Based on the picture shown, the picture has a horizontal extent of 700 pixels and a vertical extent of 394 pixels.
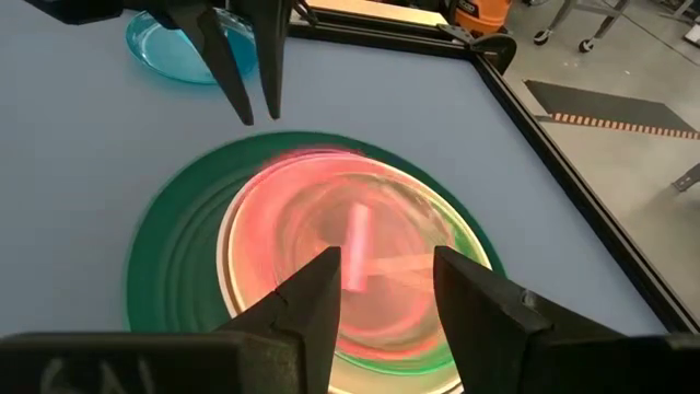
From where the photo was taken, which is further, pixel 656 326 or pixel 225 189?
pixel 656 326

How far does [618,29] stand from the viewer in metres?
4.125

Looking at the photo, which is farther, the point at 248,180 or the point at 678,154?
the point at 678,154

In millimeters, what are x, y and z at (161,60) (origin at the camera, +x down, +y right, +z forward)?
(-159, -216, 400)

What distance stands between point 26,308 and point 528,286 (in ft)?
1.220

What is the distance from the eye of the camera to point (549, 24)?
3.474 meters

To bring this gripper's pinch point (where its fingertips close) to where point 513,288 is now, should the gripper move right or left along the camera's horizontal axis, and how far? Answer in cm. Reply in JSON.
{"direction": "right", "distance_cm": 2.4}

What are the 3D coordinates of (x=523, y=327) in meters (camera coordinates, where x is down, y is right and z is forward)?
(0.022, 0.030, 0.061)

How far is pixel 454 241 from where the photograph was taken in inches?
10.91

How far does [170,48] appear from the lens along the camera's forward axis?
1.379 ft

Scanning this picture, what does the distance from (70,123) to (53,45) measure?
136mm

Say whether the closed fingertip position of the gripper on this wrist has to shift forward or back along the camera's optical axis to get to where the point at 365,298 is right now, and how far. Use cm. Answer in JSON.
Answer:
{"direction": "forward", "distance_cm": 12.0}

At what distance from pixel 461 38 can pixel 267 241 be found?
0.539 m

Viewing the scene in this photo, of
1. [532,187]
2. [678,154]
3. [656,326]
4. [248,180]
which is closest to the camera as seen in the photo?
[248,180]

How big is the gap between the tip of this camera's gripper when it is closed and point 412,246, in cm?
16.5

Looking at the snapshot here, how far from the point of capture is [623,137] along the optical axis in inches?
96.83

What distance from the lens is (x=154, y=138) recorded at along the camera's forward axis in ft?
1.065

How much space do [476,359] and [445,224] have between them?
214mm

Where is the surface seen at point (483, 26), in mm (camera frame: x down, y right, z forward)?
(-1358, 1040, 2751)

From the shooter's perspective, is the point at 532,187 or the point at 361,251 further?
the point at 532,187

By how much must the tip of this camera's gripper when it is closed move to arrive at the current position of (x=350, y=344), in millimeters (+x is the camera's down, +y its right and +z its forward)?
(61, -11, 85)

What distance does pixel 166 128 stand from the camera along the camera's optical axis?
33.6cm

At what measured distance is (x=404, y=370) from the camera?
0.190 m

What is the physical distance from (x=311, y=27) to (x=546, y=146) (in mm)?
365

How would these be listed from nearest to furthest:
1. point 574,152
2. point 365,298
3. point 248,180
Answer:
1. point 365,298
2. point 248,180
3. point 574,152

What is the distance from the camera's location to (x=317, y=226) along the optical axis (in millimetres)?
253

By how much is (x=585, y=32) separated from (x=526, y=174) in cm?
435.7
